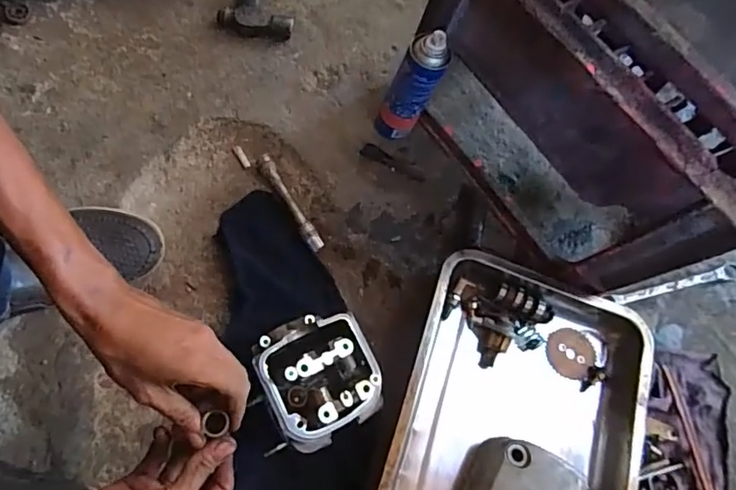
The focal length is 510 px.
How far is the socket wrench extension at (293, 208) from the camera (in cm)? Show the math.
Edge pixels: (259, 157), (321, 250)
True size ~ 14.9 cm
Size in pixels = sqrt((321 - 259)**2 + (250 - 157)**2) = 112 px
Distance = focal length * true size / size in pixels = 510 * 14.9 / 112 = 67.8 cm
